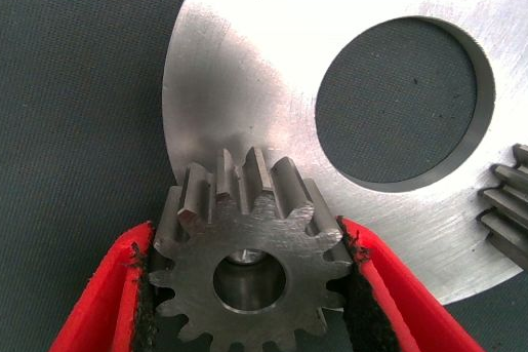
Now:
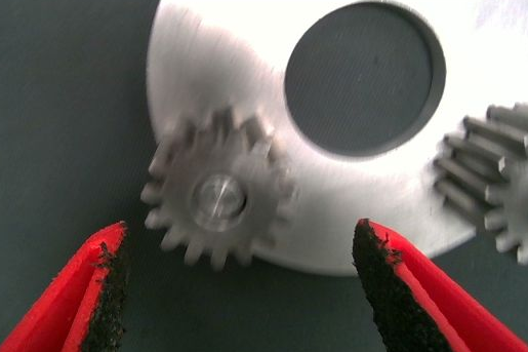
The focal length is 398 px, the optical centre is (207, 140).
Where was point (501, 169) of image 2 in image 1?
out of view
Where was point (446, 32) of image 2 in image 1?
[497, 51]
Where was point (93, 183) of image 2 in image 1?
[100, 214]
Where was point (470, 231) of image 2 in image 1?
[515, 268]
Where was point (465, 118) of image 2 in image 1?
[516, 146]
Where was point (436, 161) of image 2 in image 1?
[480, 191]
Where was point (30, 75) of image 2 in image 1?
[29, 96]
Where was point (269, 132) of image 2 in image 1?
[296, 161]
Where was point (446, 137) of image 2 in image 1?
[493, 165]
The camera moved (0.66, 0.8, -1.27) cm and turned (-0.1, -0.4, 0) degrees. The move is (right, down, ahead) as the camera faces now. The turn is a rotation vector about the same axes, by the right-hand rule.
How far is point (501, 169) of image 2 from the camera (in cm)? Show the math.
Match in image 1: out of view, so can't triangulate
Depth by eye ≈ 9.9 cm
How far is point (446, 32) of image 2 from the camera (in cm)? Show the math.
Match in image 1: (497, 51)
Lens distortion: small
Corrected for the turn = (497, 51) rotated by (0.1, 0.4, 0) degrees = (501, 50)
Disparity in x = 501 - 446 = 55 px
Pixels from centre = 501 - 207 = 294 px
Depth = (focal length · move right - pixels from centre · move ahead) / disparity = (398 · 0.66 - 294 · (-1.27)) / 55 = (262.68 - (-373.38)) / 55 = 636.06 / 55 = 11.6 cm
